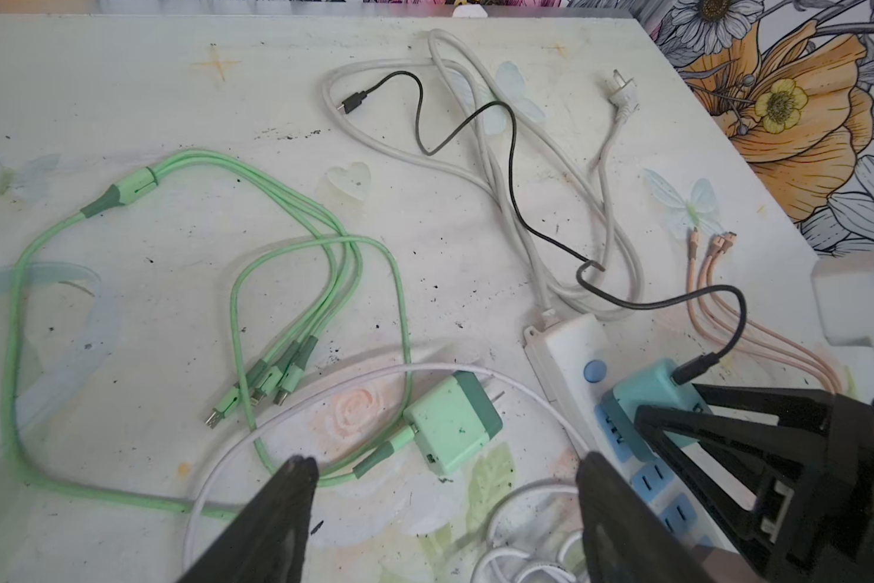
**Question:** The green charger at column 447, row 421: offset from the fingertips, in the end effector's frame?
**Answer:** Right: 0.002 meters; down: 0.094 meters; forward: 0.100 meters.

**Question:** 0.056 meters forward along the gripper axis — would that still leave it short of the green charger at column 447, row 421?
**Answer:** Yes.

